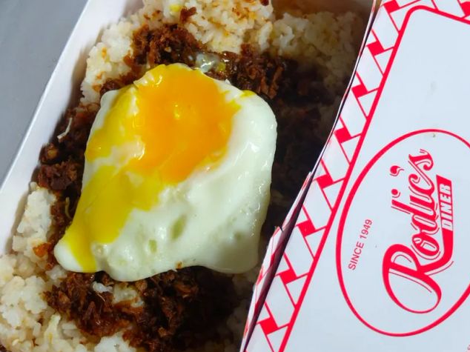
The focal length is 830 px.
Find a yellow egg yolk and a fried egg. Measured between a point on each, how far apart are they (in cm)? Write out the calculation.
Yellow egg yolk: at (148, 150), depth ~ 31.1 cm
Fried egg: at (172, 179), depth ~ 30.5 cm
Difference in the image plane ~ 1.5 cm
Depth difference = 31.1 - 30.5 = 0.6 cm
Straight-line distance = sqrt(difference in the image plane**2 + depth difference**2) = sqrt(1.5**2 + 0.6**2) = 1.6 cm
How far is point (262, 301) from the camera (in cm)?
28.8
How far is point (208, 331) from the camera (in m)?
0.326
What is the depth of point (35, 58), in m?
0.310
